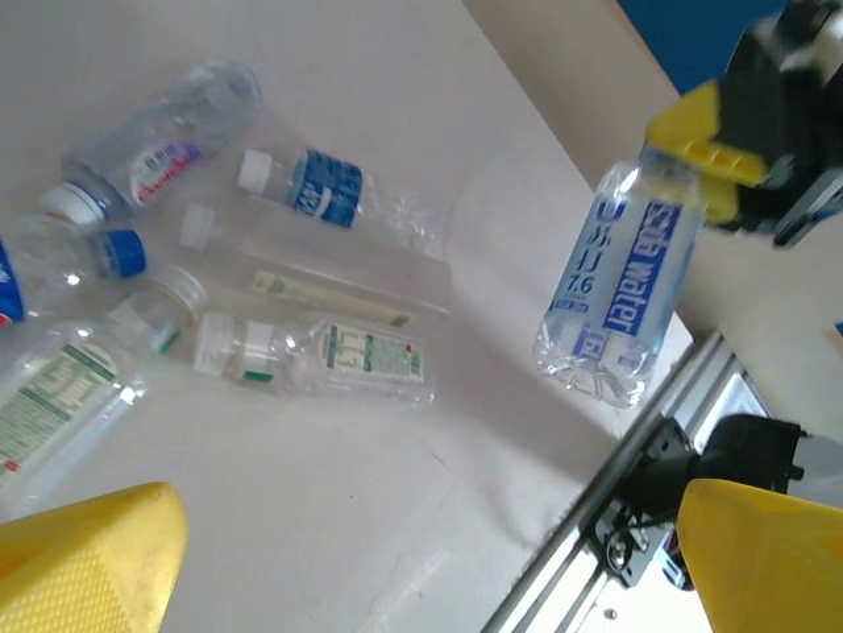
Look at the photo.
> What distance along the pointing axis separates the jaws from the blue label located at (332, 185)?
326 mm
> my fingertips and the blue-labelled bottle located at (607, 319), less than 400 mm apart? Yes or no?
yes
> I need the distance between the fingertips and the white-capped bottle located at (318, 352).
259 mm
> Which way, and how far, should the hand shift sideways to be centered on the blue label located at (332, 185)?
left: 72 mm
